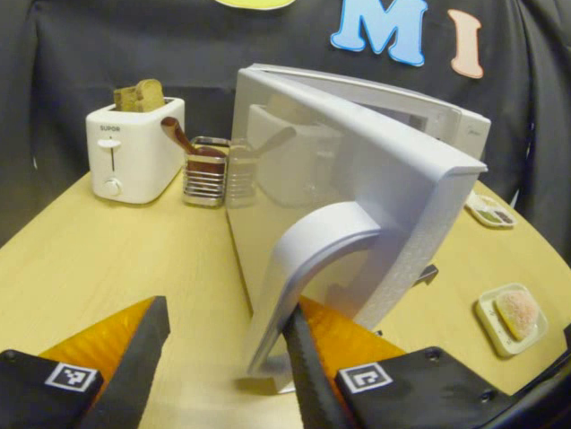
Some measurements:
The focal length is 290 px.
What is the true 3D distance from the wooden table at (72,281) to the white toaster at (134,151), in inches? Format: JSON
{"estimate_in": 9.4}
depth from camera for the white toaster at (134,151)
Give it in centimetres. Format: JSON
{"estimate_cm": 38.0}
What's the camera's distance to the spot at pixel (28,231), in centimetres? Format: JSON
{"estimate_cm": 30.8}
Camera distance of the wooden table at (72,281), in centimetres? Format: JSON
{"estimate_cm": 26.9}
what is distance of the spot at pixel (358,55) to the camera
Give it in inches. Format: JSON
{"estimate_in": 29.5}
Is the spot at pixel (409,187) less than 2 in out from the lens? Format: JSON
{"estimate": false}
